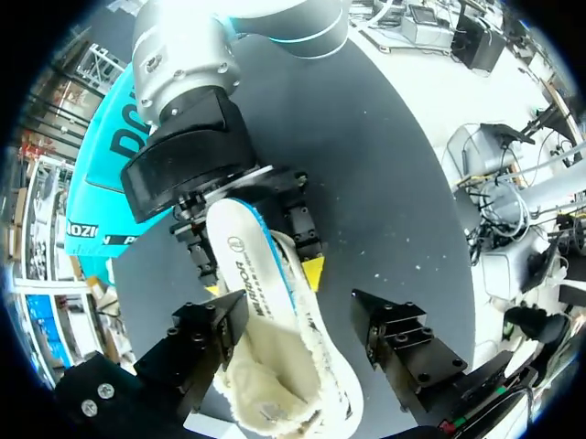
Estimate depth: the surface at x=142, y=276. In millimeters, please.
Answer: Roughly 261 mm from the viewpoint.
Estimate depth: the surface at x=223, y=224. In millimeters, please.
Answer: Roughly 126 mm from the viewpoint.
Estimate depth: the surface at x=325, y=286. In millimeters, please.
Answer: Roughly 179 mm from the viewpoint.
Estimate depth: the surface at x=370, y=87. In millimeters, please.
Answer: Roughly 192 mm from the viewpoint.
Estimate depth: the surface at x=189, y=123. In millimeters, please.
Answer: Roughly 95 mm from the viewpoint.
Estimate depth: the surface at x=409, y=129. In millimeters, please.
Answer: Roughly 175 mm from the viewpoint.
